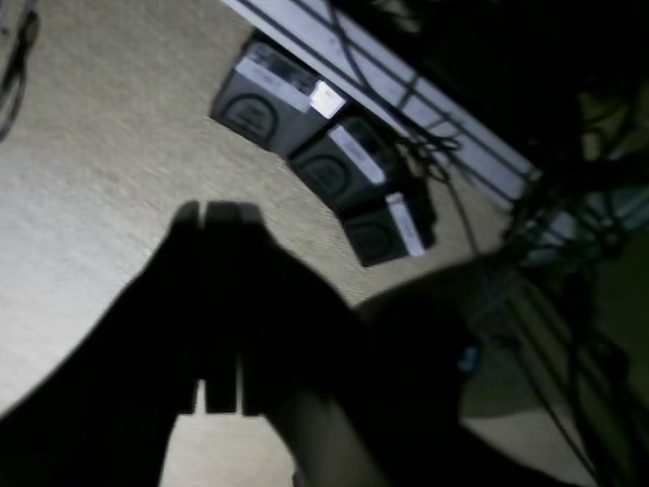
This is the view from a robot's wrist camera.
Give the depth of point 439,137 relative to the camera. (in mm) The camera is 598 millimetres from point 439,137.
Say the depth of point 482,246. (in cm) Close to 77 centimetres.
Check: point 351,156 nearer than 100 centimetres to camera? Yes.
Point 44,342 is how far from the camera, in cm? Approximately 77 centimetres.
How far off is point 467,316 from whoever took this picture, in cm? It's 84 centimetres away.
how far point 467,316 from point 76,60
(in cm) Looks like 69 centimetres.
